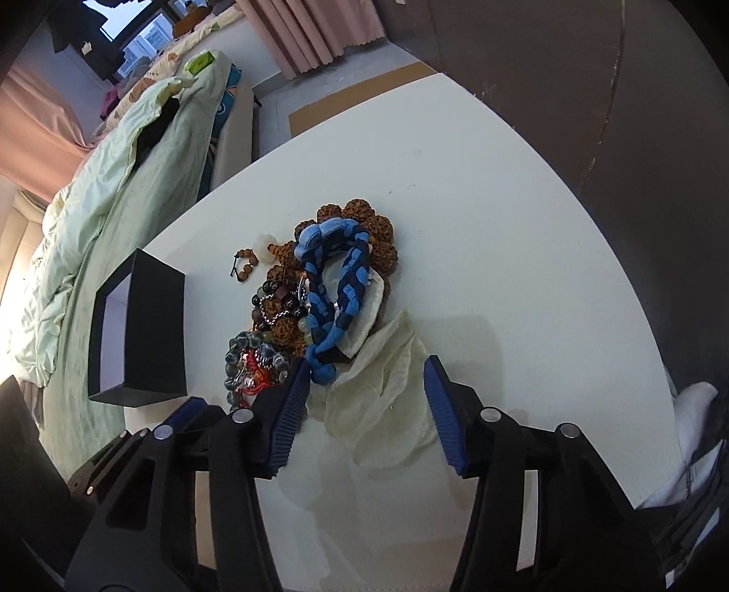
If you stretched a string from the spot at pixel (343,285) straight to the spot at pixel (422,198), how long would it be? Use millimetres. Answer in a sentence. The vector from the spot at pixel (343,285) to the spot at pixel (422,198) has a length of 79 millimeters.
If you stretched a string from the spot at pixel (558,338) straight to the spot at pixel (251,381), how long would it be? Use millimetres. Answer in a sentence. The vector from the spot at pixel (558,338) to the spot at pixel (251,381) has a length of 164 millimeters.
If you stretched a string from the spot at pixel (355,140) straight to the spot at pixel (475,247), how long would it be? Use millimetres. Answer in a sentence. The vector from the spot at pixel (355,140) to the spot at pixel (475,247) has a length of 136 millimeters.
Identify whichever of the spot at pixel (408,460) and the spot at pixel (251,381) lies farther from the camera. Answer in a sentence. When the spot at pixel (408,460) and the spot at pixel (251,381) are compared by camera distance, the farther is the spot at pixel (251,381).
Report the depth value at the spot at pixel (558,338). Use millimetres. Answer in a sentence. Relative to the camera, the spot at pixel (558,338) sits at a depth of 112 millimeters.
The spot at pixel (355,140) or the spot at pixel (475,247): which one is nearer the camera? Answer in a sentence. Comparing the spot at pixel (355,140) with the spot at pixel (475,247), the nearer to the camera is the spot at pixel (475,247).
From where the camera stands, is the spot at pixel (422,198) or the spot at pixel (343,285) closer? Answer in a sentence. The nearer to the camera, of the spot at pixel (422,198) and the spot at pixel (343,285), is the spot at pixel (343,285).
